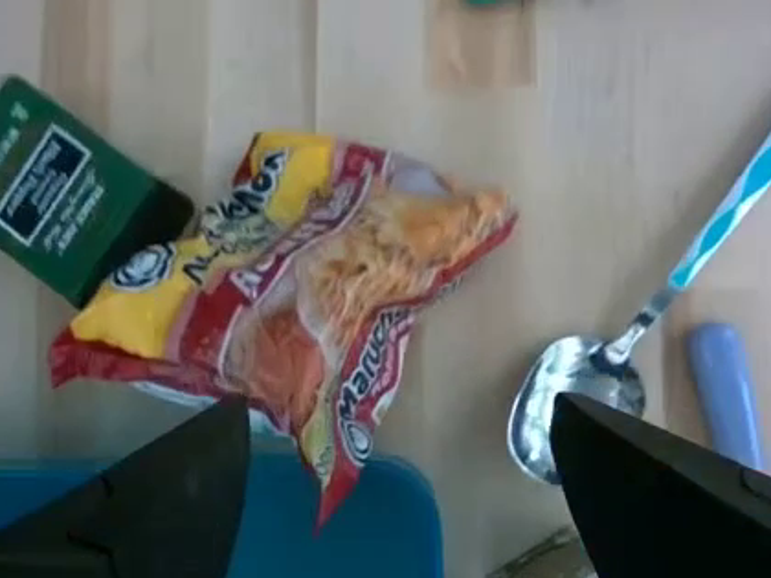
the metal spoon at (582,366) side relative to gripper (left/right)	Right.
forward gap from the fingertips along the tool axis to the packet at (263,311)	5.8 cm.
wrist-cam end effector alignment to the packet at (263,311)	Left: 3.6 cm and up: 0.2 cm.
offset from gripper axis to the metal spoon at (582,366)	Right: 7.0 cm and down: 3.2 cm.
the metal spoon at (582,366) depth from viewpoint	21.3 cm.
